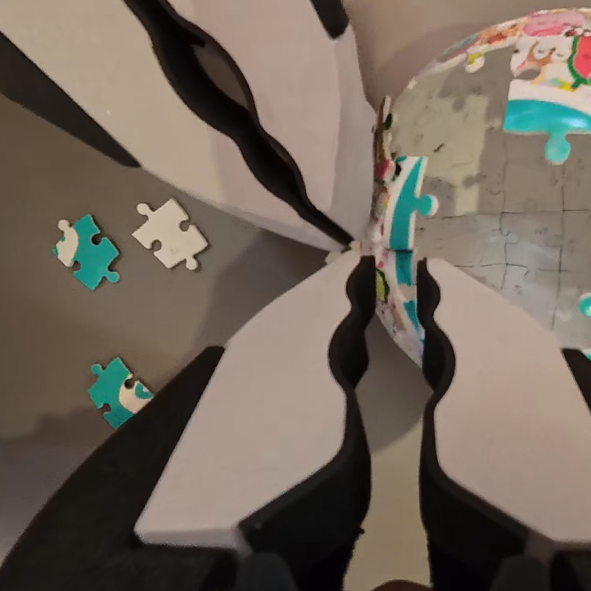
depth to the point at <575, 352> (centimeters): 8.4
distance camera to the point at <160, 48> (centimeters): 11.4
the point at <328, 478> distance from viewpoint (centimeters): 6.9
distance from camera to the point at <537, 446> (centimeters): 6.8
distance between the point at <575, 352> and the point at <63, 190> (centimeters): 26.4
